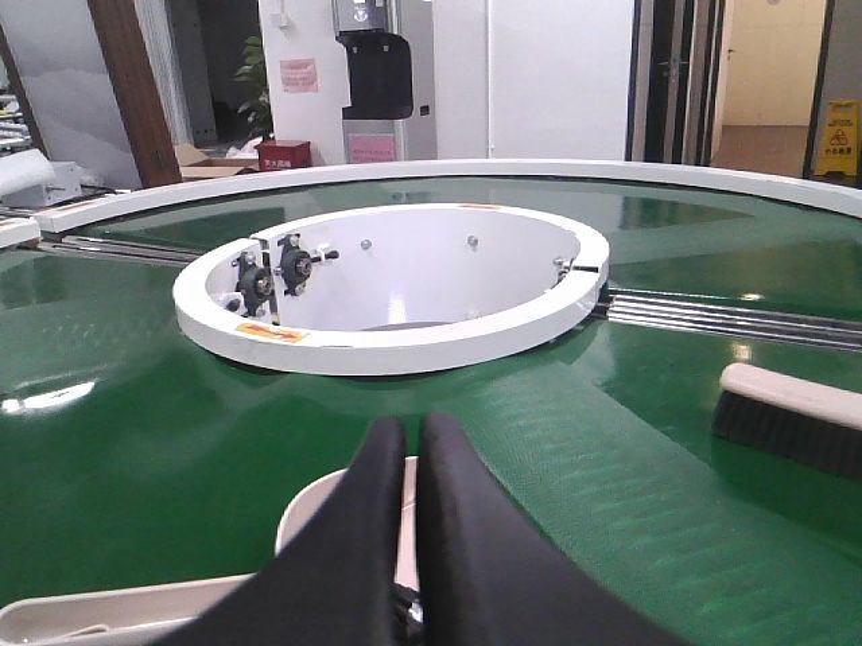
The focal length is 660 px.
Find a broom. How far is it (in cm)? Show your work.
Pixel: (788, 419)
Edge pixels: (783, 456), (804, 379)
Apparent span = sqrt((804 - 783)^2 + (456 - 379)^2) = 80 px
True span ≈ 6.1 cm
Depth = focal length * true span / apparent span = 660 * 6.1 / 80 = 50.3 cm
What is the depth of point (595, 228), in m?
1.19
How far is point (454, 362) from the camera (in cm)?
67.1
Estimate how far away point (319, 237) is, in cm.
115.8
